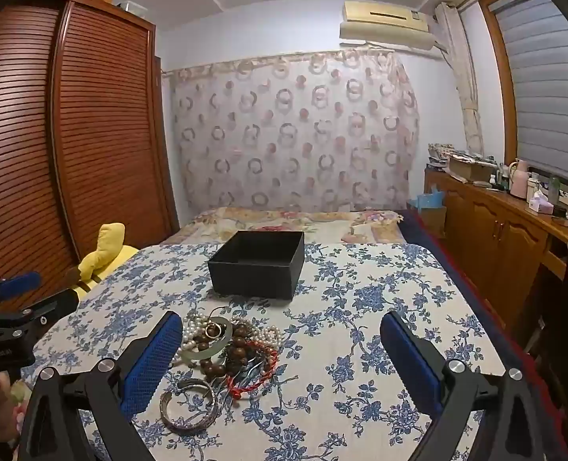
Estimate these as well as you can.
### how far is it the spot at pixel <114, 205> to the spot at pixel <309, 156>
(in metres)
1.653 m

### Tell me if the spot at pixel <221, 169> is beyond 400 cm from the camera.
No

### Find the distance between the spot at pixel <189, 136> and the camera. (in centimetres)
214.2 cm

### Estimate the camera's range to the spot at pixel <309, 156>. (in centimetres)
212.5 cm

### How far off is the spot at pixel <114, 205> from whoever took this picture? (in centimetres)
94.7 cm

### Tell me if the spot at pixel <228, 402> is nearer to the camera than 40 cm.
Yes

